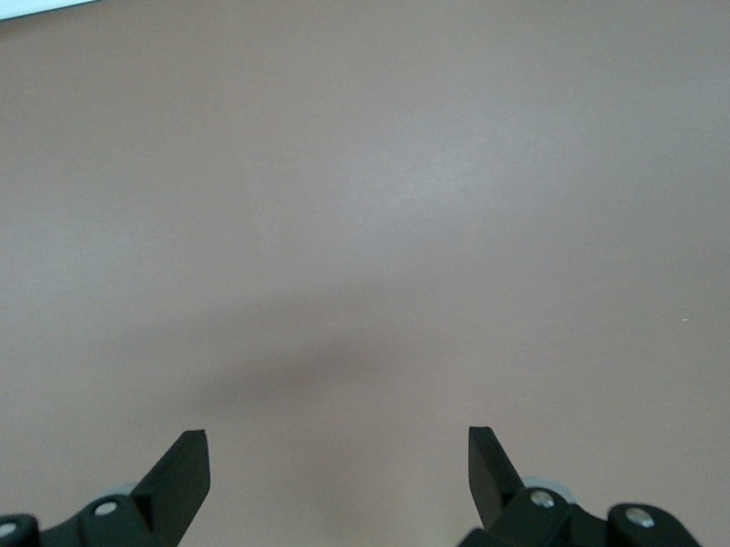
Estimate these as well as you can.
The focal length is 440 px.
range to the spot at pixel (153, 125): 60.2 cm
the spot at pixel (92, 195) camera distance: 61.5 cm
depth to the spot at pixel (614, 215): 60.2 cm
